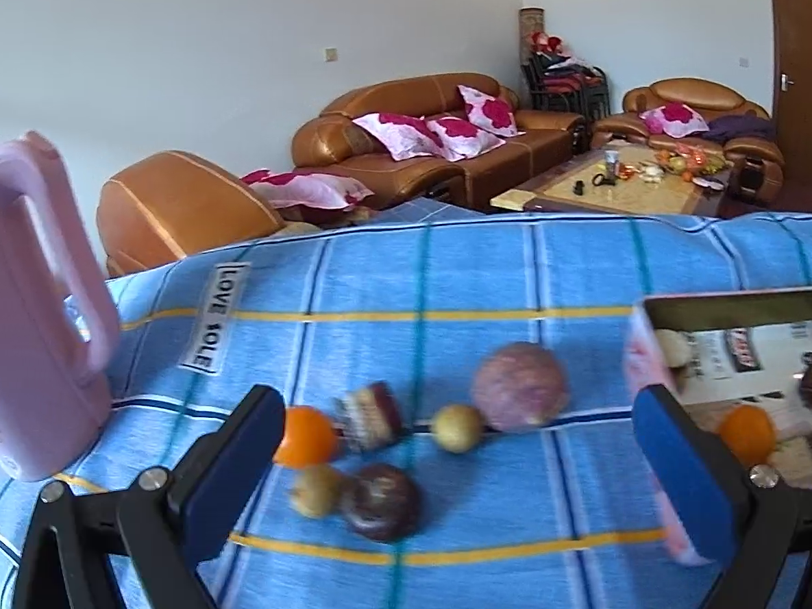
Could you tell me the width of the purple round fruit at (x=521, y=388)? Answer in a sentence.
The width of the purple round fruit at (x=521, y=388) is 4.7cm.
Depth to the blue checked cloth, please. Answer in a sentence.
The camera depth at the blue checked cloth is 13.8cm.
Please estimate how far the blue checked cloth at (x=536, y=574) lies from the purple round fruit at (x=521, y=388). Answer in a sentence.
A string stretched from the blue checked cloth at (x=536, y=574) to the purple round fruit at (x=521, y=388) would measure 9.0cm.
